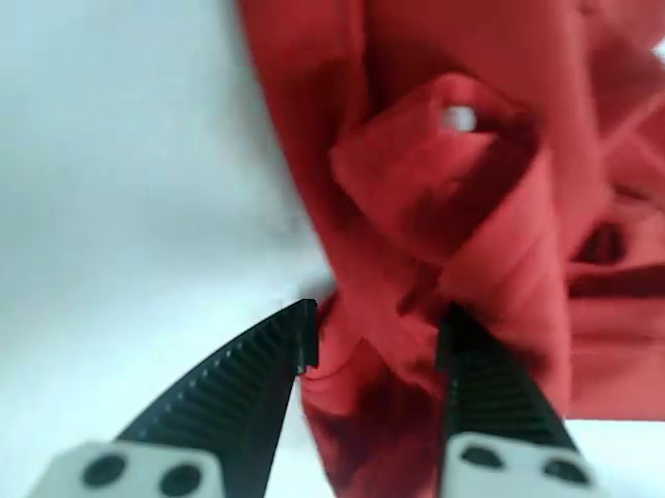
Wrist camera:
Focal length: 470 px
distance from camera to the spot at (321, 358), in centimeters?
Its depth is about 14.4 cm.
Does the spot at (383, 392) or the spot at (631, 468) sit farther from the camera?
Farther: the spot at (631, 468)
Checking: how far is the spot at (246, 24) from my camera right now, in centimeters?
Around 12.5 cm.
What depth does the camera see the spot at (346, 448) at, in centimeters?
15.1 cm.
For this image, determine the depth of the spot at (334, 120). [centimeters]
13.3 cm from the camera.
